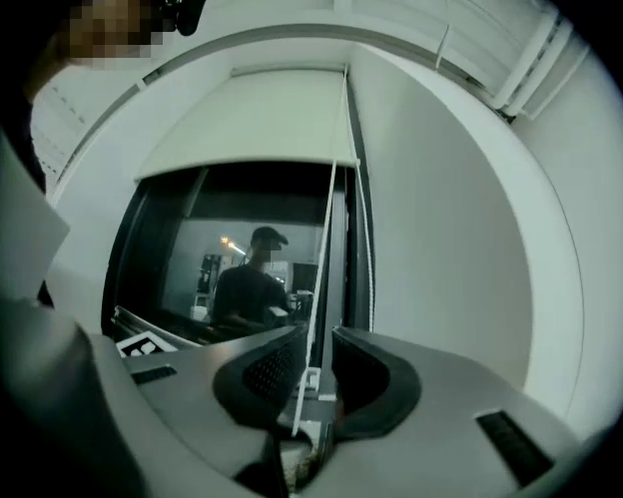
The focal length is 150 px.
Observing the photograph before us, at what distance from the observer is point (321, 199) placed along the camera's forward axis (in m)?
0.36

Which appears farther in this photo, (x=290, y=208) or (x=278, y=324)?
(x=290, y=208)

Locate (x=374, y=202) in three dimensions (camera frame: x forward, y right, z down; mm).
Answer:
(299, 135, -100)

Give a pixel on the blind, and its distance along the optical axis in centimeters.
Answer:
[254,124], 37.6 centimeters

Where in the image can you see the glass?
(250, 281)

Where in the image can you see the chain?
(324, 232)

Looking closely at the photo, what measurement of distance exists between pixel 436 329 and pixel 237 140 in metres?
0.56

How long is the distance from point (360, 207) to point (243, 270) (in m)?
0.29

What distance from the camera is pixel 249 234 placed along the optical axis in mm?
332

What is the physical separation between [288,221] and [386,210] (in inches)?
8.34

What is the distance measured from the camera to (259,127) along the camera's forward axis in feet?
1.22

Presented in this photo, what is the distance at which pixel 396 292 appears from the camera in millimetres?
189

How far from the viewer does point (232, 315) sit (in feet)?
0.89

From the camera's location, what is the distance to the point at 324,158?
1.104 feet

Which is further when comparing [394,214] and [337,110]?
[337,110]

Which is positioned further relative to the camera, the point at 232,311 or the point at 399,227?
the point at 232,311

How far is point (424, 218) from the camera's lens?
142 mm

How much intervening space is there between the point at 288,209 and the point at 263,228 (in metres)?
0.07

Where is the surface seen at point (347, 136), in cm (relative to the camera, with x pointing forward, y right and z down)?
(36.8, 10.4, -32.6)

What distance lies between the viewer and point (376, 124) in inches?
10.82
